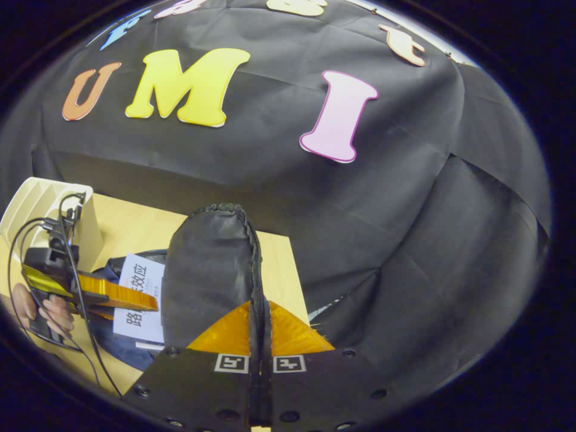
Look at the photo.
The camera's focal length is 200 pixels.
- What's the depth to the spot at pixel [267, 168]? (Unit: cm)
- 56.7 cm.
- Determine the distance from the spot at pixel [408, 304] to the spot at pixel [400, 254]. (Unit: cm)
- Close to 23.1 cm.
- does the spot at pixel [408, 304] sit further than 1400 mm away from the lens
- No
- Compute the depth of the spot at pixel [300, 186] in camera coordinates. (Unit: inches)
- 24.2 in or so.
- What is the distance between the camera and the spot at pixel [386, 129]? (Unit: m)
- Maybe 0.503 m.
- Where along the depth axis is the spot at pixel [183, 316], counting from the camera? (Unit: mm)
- Depth: 123 mm.
